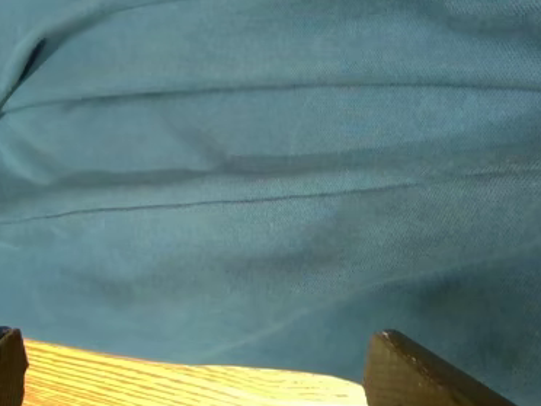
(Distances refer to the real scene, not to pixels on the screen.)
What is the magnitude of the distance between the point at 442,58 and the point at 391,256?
90mm

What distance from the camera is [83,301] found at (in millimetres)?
296

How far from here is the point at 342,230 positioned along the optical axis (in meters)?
0.23

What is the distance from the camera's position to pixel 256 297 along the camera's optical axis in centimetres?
25.3

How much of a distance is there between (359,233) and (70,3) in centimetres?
22.9

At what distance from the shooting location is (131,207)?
0.28 m

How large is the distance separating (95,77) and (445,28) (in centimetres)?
18.9

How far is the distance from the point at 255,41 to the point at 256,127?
0.04m

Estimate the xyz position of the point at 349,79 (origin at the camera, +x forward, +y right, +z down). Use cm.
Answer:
(22.9, 3.6, -5.9)

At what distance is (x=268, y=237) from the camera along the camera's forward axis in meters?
0.25

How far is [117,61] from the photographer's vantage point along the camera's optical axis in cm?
26.7

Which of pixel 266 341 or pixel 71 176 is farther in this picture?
pixel 71 176

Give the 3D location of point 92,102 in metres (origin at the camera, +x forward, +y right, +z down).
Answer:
(0.283, -0.113, -0.064)

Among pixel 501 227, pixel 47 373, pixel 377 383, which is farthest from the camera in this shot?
pixel 47 373

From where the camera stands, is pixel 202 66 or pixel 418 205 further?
pixel 202 66

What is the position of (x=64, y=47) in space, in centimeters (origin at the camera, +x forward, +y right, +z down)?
(27.2, -12.7, -9.7)

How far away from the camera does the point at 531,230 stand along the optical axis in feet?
0.69

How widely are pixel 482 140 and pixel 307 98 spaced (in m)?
0.08

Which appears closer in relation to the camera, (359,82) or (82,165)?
(359,82)

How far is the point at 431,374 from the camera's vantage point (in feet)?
0.25

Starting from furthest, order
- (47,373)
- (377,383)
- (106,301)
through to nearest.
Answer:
(47,373) > (106,301) > (377,383)

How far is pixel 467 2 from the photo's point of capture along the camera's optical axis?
20.7cm

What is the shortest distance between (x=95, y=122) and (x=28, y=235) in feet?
0.30
